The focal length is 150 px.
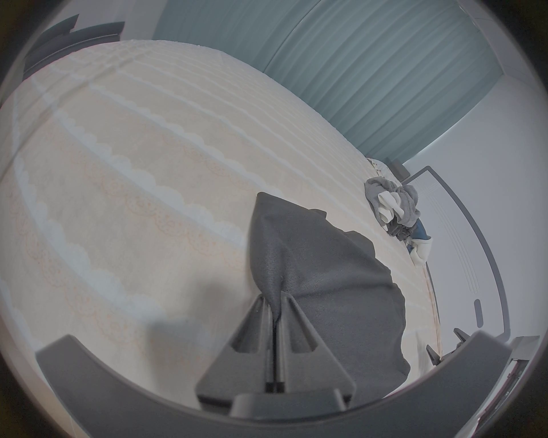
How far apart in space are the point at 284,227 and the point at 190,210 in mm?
84

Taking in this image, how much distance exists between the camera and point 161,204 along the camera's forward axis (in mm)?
96

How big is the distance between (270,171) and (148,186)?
0.459 ft

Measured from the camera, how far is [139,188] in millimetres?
89

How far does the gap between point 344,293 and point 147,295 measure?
18.0 centimetres

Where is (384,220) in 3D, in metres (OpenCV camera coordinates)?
(0.320, 0.004, 0.366)

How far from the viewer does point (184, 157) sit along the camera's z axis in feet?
0.413

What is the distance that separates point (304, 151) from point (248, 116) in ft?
0.447

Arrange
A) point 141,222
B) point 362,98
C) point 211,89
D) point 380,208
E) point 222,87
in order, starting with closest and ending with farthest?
point 141,222 < point 211,89 < point 222,87 < point 380,208 < point 362,98

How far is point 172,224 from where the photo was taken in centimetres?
9.5

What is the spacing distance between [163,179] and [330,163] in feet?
1.234

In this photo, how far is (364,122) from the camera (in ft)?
3.732

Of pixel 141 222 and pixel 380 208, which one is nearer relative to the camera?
pixel 141 222

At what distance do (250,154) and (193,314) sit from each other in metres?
0.184

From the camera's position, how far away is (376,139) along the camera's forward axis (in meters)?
1.225

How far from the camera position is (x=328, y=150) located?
0.427 meters

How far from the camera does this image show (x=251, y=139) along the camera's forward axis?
0.675 ft

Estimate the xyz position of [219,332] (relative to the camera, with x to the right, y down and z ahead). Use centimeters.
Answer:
(-3.5, 7.3, 7.8)

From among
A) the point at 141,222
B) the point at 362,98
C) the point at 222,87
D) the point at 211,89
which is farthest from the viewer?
the point at 362,98

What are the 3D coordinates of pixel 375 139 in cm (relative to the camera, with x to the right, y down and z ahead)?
(104.4, -82.4, 122.1)

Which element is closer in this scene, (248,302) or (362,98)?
(248,302)

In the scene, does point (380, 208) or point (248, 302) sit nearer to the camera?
point (248, 302)

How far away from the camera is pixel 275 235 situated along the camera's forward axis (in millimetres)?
130
